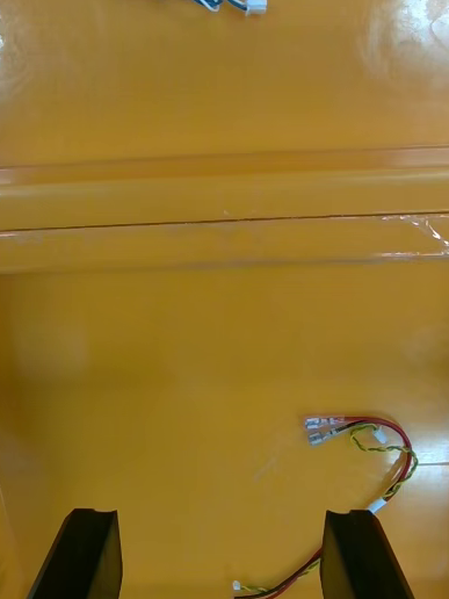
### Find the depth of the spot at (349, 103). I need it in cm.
20.2 cm

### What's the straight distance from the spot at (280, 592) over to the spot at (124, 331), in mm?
204 mm

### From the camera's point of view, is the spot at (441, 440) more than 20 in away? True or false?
false

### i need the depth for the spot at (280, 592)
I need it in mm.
296 mm

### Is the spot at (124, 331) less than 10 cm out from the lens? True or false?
false

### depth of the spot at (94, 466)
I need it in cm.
26.8 cm

